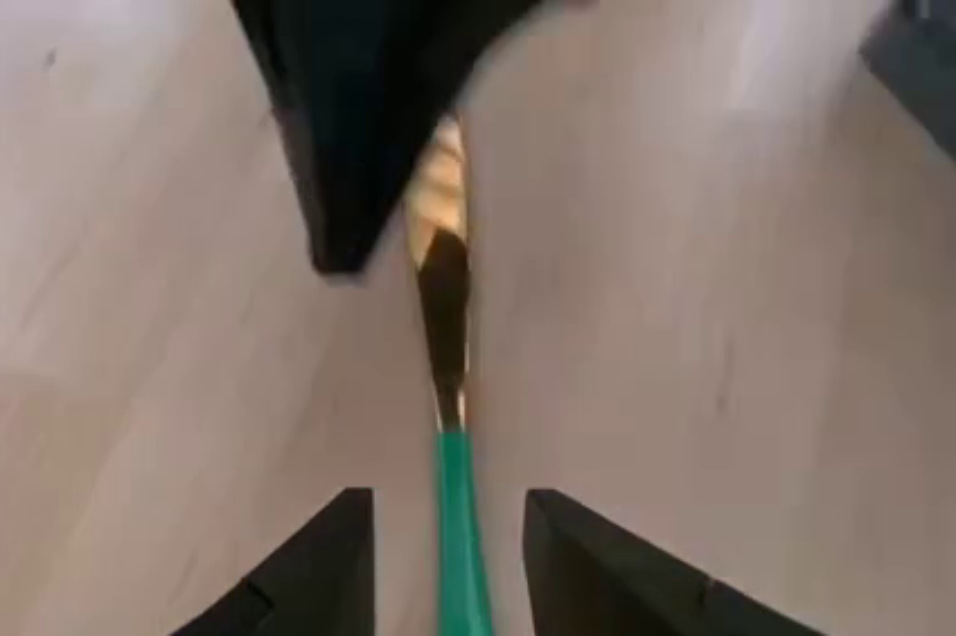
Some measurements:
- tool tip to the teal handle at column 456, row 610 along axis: 2.5 inches
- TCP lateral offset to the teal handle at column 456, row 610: 0.4 inches to the right
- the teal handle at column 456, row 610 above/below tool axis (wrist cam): 2.4 inches down
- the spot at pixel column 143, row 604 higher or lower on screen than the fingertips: lower
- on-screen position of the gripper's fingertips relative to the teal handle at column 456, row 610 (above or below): above
